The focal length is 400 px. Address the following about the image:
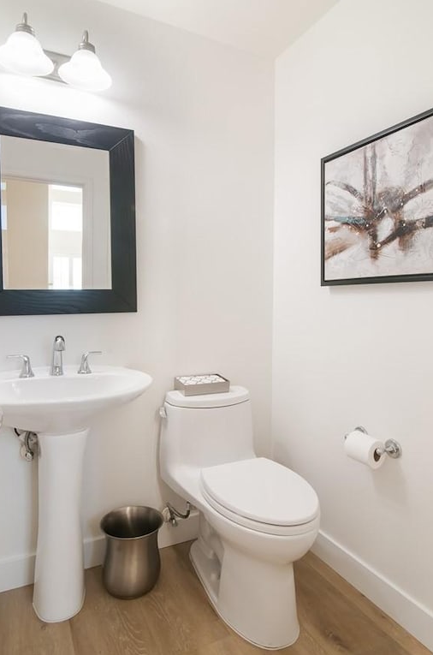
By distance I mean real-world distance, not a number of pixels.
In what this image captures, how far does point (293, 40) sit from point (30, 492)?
7.60 ft

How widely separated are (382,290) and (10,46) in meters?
1.58

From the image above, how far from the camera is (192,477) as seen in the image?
1.64 meters

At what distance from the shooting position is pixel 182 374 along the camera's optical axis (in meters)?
1.88

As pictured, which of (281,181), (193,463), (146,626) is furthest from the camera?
(281,181)

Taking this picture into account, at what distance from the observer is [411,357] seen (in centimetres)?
144

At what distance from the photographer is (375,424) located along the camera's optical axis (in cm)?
157

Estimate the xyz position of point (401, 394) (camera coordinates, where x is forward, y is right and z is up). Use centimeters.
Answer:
(147, 66, -24)

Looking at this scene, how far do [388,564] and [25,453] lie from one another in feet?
4.77

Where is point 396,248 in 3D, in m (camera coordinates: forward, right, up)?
(1.46, 0.63, 0.27)

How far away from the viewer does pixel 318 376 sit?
6.06 ft

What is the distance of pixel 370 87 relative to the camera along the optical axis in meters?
1.58

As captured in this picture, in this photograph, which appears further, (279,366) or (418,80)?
(279,366)

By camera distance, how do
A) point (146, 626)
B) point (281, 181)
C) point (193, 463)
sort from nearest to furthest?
1. point (146, 626)
2. point (193, 463)
3. point (281, 181)

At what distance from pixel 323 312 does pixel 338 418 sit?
1.52ft

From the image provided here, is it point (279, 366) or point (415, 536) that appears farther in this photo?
point (279, 366)

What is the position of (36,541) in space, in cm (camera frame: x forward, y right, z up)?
(160, -74, -88)

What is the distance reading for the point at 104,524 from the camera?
165cm

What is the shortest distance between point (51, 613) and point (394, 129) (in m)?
2.09

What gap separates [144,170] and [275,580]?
65.8 inches

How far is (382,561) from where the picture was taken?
155 centimetres

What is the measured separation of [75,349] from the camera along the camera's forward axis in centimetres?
164

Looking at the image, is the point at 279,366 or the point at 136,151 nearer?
the point at 136,151
